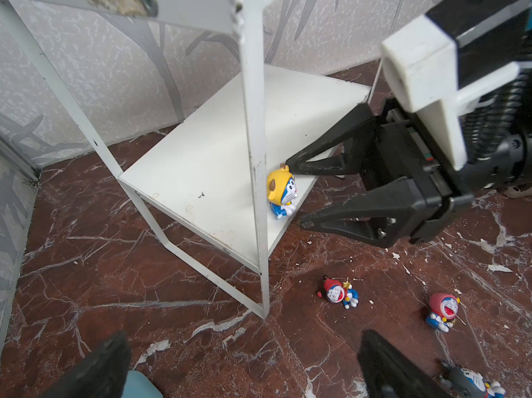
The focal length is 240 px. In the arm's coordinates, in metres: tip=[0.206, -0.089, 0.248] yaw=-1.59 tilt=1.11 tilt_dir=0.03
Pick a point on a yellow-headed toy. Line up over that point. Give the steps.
Yellow-headed toy: pixel (281, 189)
Where the gripper would land: (260, 382)
Gap right in the picture ≈ 0.029 m
Gap up in the picture ≈ 0.114 m
Picture right, in the arm's axes = (cos(yaw), sin(yaw)) = (cos(-1.59), sin(-1.59)) = (-0.019, -1.000)
Picture up, in the arm's axes = (-sin(yaw), cos(yaw)) = (1.000, -0.019)
Move = gap right × picture right + gap up × picture up = 0.029 × (-0.019, -1.000) + 0.114 × (1.000, -0.019) = (0.113, -0.031) m
Goal = tip + move = (0.206, -0.089) + (0.113, -0.031) = (0.319, -0.120) m
Length of the move = √(0.113² + (-0.031)²) = 0.117 m
Lined up already (within 0.02 m)? 0.117 ≥ 0.02, so no
